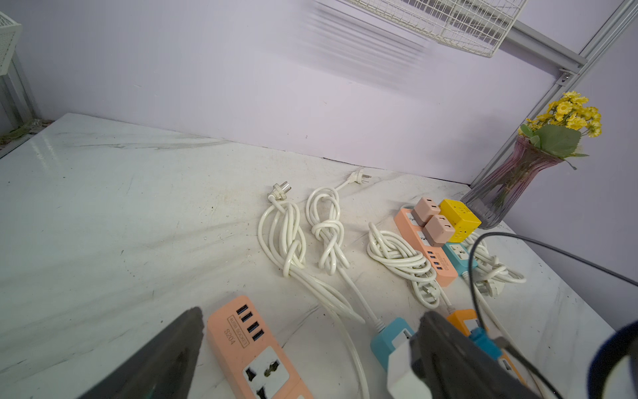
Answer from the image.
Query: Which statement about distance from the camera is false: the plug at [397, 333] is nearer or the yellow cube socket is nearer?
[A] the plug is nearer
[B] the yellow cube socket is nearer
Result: [B] the yellow cube socket is nearer
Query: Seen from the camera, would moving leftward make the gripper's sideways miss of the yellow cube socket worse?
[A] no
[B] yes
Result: [B] yes
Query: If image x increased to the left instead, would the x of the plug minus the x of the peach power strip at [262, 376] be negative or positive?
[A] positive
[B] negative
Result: [B] negative
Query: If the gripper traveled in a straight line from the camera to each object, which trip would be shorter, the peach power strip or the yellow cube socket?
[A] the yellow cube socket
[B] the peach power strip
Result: [B] the peach power strip
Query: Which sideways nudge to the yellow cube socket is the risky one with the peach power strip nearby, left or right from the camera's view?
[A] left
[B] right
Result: [A] left
